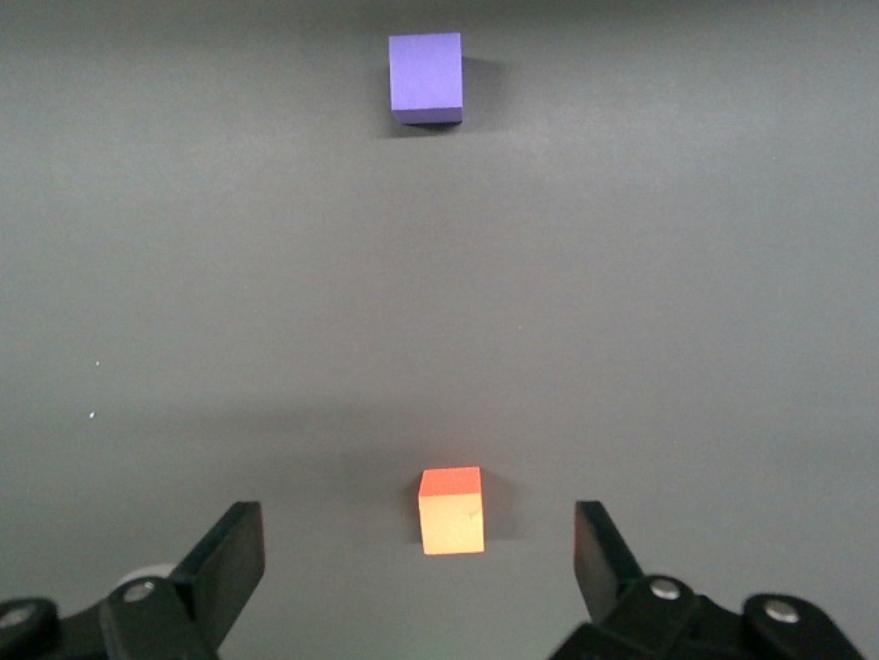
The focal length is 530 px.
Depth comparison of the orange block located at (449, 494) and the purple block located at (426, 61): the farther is the orange block.
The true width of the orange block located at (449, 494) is 6.0 cm.
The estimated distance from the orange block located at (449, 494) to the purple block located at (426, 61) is 38.9 cm.
